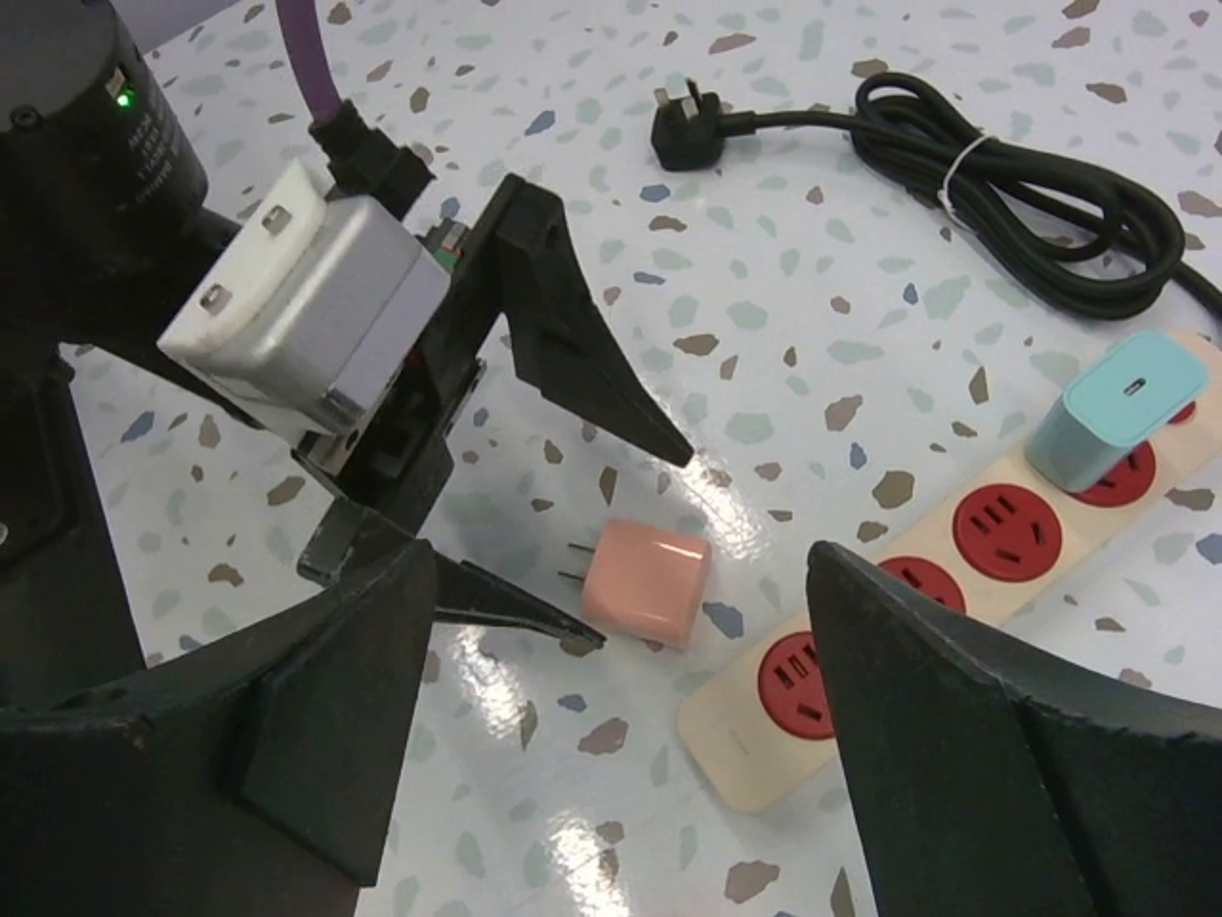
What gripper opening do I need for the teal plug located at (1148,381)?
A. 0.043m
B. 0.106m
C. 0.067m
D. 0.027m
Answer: D
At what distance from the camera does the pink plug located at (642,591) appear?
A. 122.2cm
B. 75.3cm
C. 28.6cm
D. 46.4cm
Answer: C
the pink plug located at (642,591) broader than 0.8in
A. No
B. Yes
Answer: B
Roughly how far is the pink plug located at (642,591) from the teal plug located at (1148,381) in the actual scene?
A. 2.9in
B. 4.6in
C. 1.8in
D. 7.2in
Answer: D
